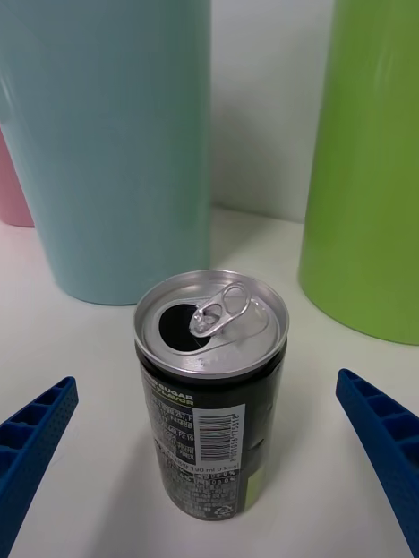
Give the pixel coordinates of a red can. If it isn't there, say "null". null
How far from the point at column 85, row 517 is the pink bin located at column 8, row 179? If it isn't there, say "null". Around 33.5 cm, point to point.
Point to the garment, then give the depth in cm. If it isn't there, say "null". null
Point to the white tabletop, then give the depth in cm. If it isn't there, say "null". column 92, row 344, 24.8 cm
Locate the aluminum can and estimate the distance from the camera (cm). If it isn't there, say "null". column 211, row 398, 10.2 cm
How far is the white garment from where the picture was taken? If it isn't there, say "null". null
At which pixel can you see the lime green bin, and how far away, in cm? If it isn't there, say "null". column 374, row 156, 19.5 cm
